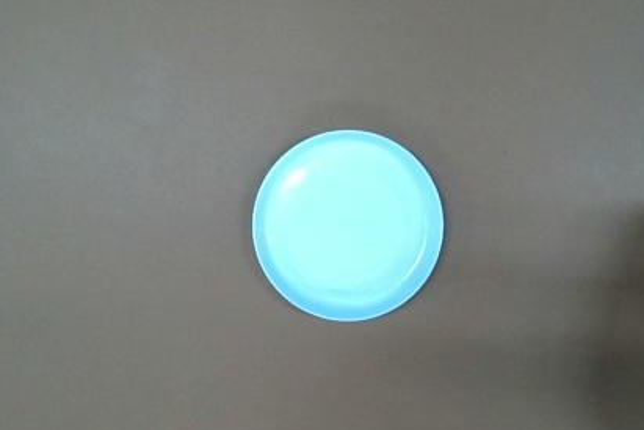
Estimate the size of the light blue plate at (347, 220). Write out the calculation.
True size ~ 18.6 cm
Edges: (347, 131), (347, 320)
Size in pixels = 320 - 131 = 189 px
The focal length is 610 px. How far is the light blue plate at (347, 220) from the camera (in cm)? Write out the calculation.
Depth = focal length * true size / size in pixels = 610 * 18.6 / 189 = 60.0 cm
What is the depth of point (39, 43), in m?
0.592
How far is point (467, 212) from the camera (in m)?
0.609
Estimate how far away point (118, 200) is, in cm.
60.7
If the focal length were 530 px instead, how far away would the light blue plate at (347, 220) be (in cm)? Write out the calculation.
Depth = focal length * true size / size in pixels = 530 * 18.6 / 189 = 52.2 cm
